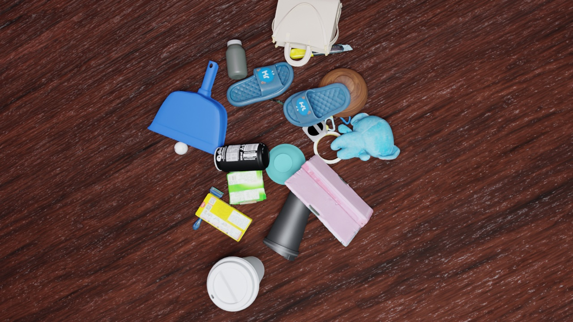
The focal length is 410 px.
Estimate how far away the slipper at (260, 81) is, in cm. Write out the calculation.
Edges: (226, 92), (293, 76)
True size parallel to the image plane ≈ 20.2 cm
Size in pixels = √((293 − 226)² + (92 − 76)²) = 69 px
Depth = focal length × true size / size in pixels = 410 × 20.2 / 69 = 120.0 cm
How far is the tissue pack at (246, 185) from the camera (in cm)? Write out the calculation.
Edges: (227, 187), (264, 187)
True size parallel to the image plane ≈ 10.7 cm
Size in pixels = 264 − 227 = 37 px
Depth = focal length × true size / size in pixels = 410 × 10.7 / 37 = 118.6 cm
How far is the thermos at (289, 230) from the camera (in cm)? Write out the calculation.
Edges: (304, 204), (277, 253)
True size parallel to the image plane ≈ 15.7 cm
Size in pixels = √((304 − 277)² + (253 − 204)²) = 56 px
Depth = focal length × true size / size in pixels = 410 × 15.7 / 56 = 114.9 cm
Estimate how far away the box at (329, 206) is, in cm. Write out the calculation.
Edges: (300, 168), (360, 229)
True size parallel to the image plane ≈ 22.9 cm
Size in pixels = √((360 − 300)² + (229 − 168)²) = 86 px
Depth = focal length × true size / size in pixels = 410 × 22.9 / 86 = 109.2 cm
